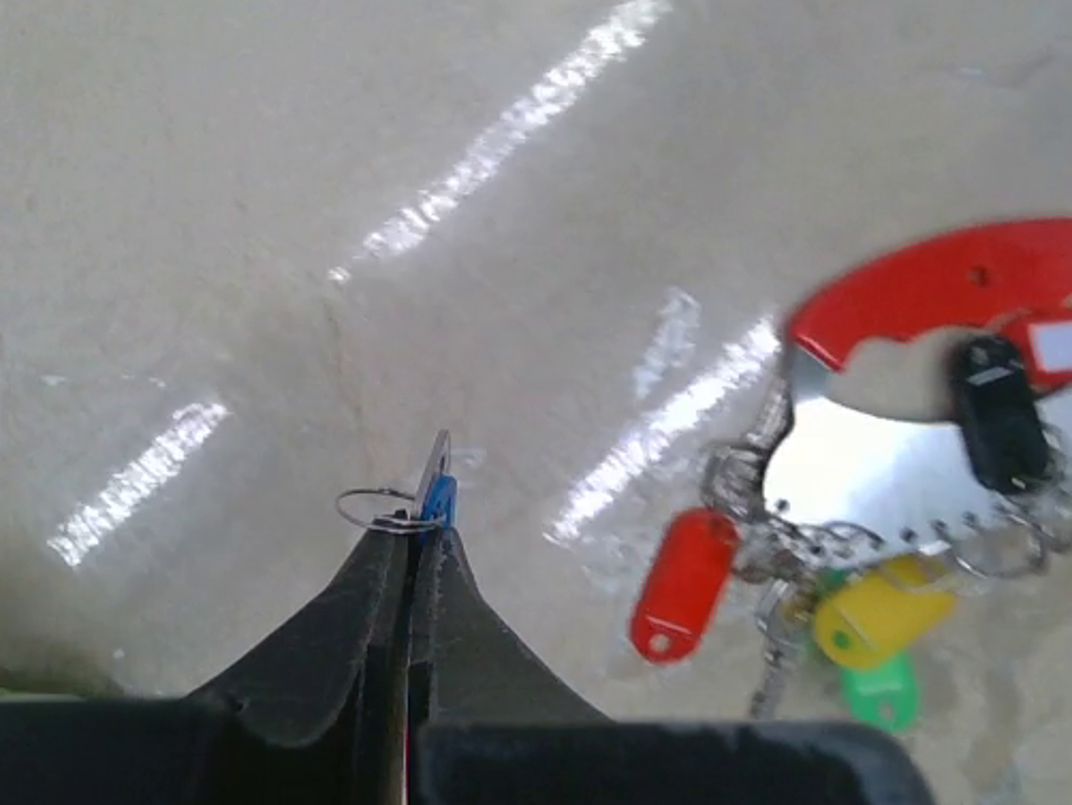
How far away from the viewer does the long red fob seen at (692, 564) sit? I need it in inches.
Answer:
9.6
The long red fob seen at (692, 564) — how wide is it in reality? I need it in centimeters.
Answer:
2.2
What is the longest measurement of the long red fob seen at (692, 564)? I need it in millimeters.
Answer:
49
